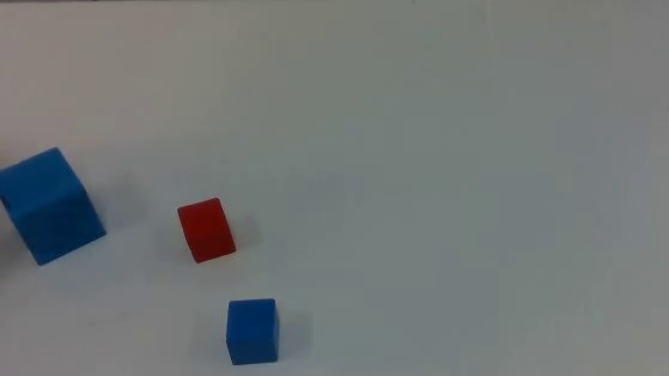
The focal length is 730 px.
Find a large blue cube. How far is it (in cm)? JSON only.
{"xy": [48, 204], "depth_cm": 47.6}
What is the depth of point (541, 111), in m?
0.599
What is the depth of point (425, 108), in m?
0.605
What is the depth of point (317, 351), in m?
0.455
